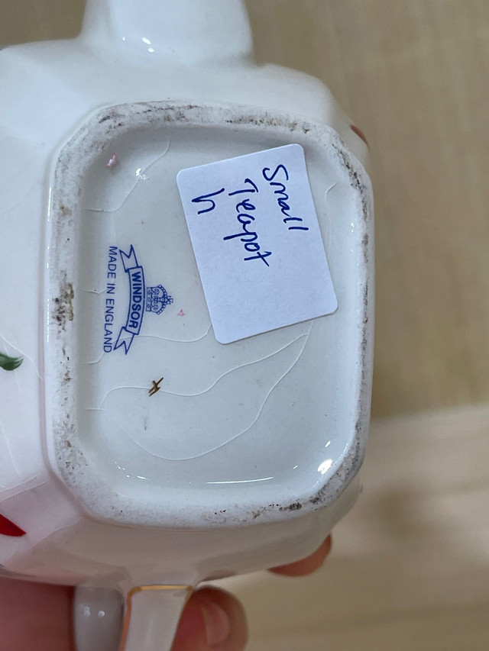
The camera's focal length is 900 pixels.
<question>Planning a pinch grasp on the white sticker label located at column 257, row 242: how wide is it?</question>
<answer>2.4 cm</answer>
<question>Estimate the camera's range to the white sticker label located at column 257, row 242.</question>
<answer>17.4 cm</answer>
